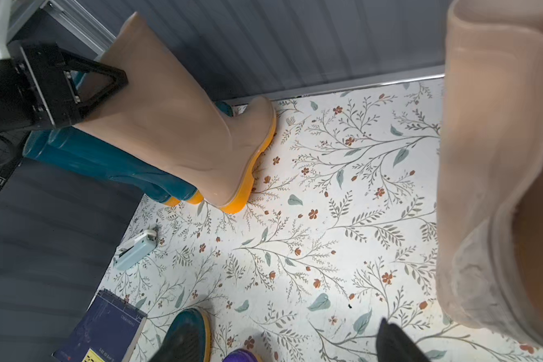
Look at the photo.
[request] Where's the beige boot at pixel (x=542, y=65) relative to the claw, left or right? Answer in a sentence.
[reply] To bring the tool in line with the beige boot at pixel (x=542, y=65), nudge it right.
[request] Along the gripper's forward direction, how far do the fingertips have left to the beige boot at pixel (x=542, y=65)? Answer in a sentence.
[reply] Counting only the direction the gripper points, the beige boot at pixel (x=542, y=65) is ahead of the jaw tips by 6.0 cm.
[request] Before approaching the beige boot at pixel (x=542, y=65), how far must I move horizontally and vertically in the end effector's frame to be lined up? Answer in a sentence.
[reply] Aligning the claw with the beige boot at pixel (x=542, y=65) in the end effector's frame takes 10.2 cm right and 7.7 cm up.
